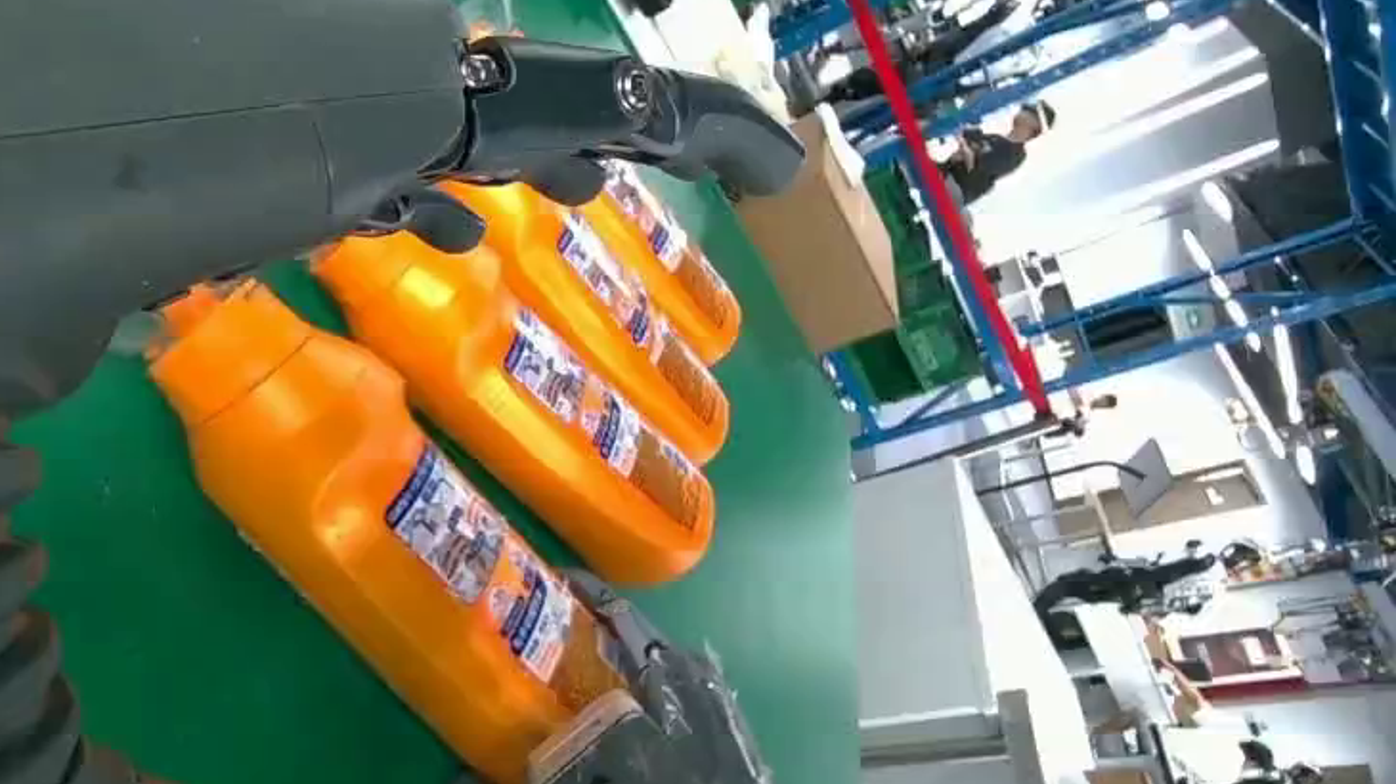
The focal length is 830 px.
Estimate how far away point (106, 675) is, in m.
0.25
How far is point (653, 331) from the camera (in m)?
0.48
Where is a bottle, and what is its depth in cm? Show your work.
Pixel: (503, 387)
Endpoints: (466, 446), (568, 350)
Span in the image = sqrt((568 - 466)^2 + (446 - 350)^2) = 140 px
Actual span: about 6.8 cm
Distance from the camera = focal length * actual span / span in the image = 830 * 6.8 / 140 = 40.3 cm
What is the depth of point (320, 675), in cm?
30.6
